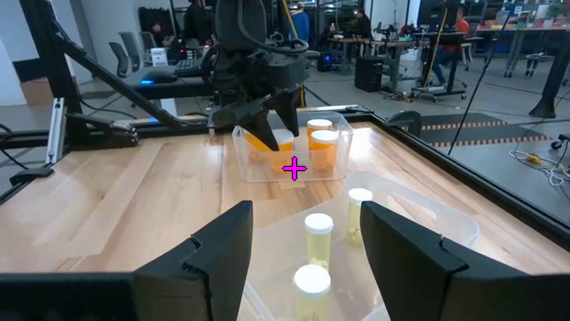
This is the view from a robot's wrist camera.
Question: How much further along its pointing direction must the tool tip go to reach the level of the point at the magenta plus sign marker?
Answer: 36.0 cm

